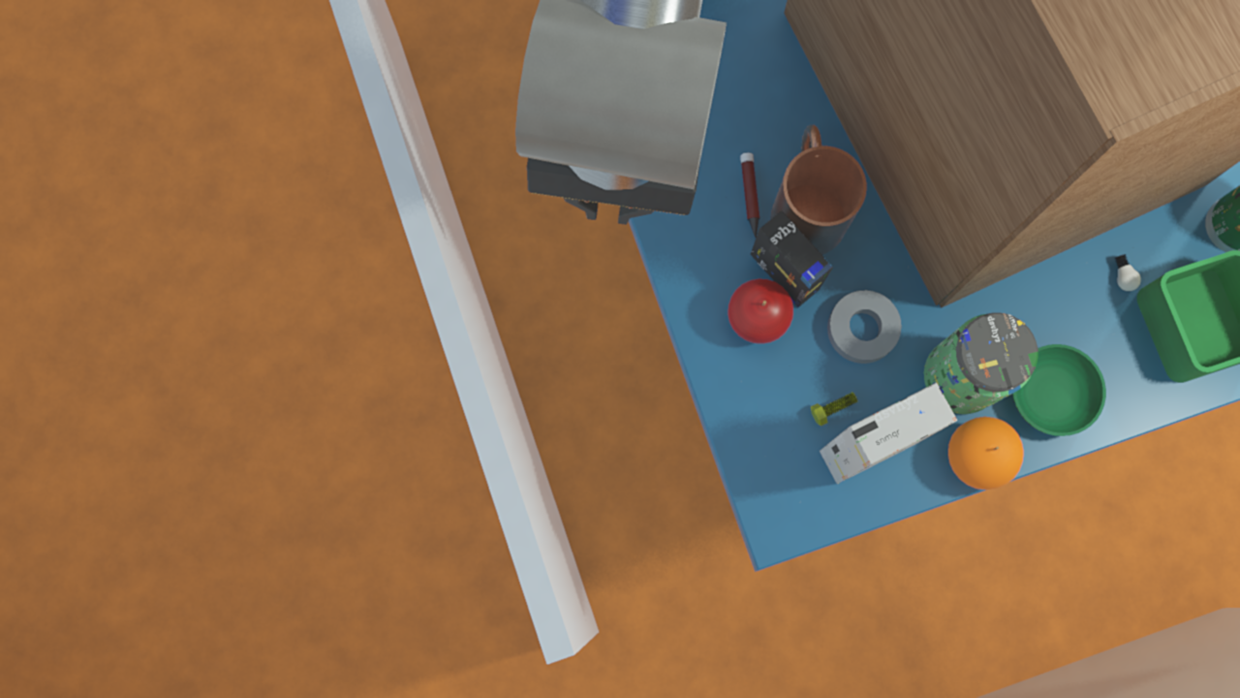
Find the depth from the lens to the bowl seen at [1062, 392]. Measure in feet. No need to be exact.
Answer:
~4 feet.
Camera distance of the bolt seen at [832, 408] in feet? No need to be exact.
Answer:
~4 feet.
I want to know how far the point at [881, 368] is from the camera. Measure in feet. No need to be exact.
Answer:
~4 feet.
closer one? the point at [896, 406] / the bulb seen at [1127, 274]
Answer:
The point at [896, 406].
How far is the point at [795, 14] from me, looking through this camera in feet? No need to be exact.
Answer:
~4 feet.
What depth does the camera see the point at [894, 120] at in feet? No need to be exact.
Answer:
~4 feet.
